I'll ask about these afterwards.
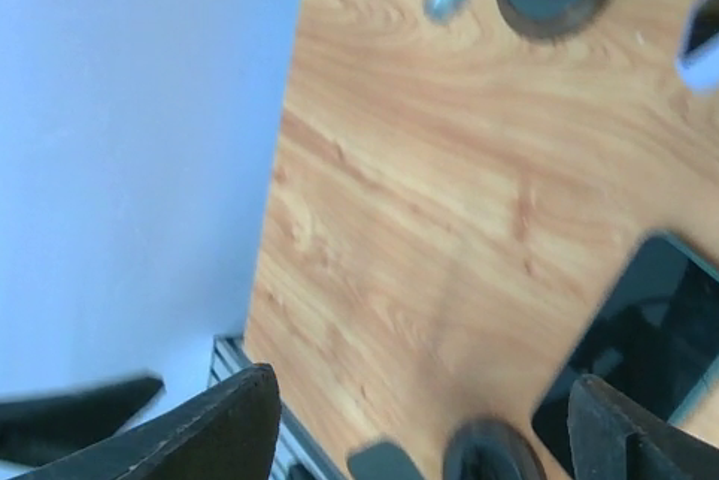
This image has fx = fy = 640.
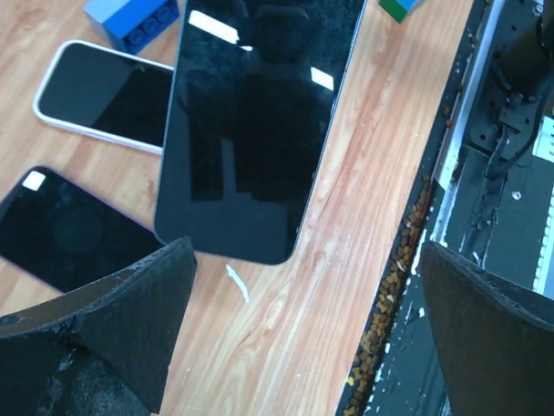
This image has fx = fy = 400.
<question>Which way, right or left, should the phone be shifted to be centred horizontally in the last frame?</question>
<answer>right</answer>
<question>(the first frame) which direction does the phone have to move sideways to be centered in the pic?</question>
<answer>left</answer>
